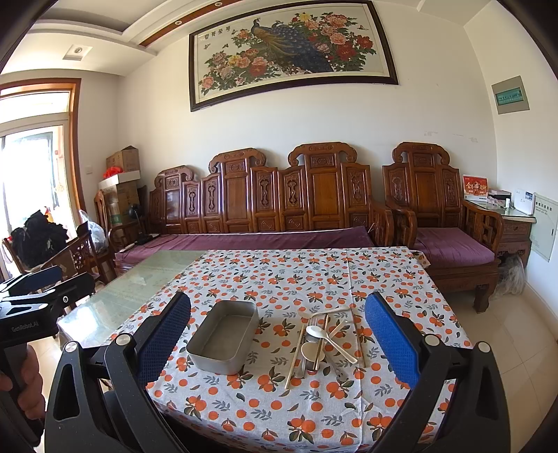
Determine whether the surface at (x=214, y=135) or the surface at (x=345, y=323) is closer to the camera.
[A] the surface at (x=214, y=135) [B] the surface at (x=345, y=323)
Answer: B
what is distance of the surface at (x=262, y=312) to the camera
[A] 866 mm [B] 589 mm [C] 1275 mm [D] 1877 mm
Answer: B
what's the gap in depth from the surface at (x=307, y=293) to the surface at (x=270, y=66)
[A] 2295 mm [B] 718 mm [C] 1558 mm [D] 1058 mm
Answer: B
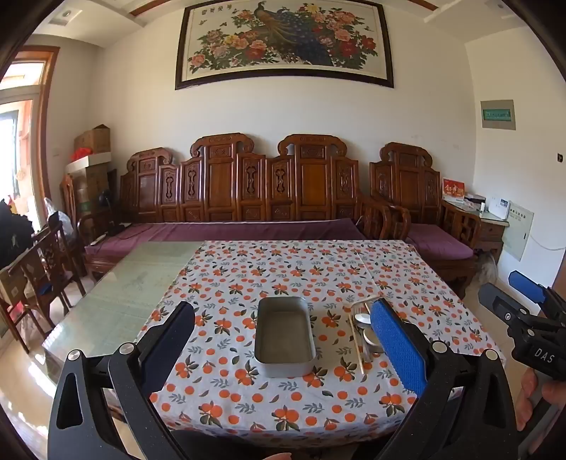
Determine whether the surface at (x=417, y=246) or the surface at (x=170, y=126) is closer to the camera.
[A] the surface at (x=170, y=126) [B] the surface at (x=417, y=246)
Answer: B
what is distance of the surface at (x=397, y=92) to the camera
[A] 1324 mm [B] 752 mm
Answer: A
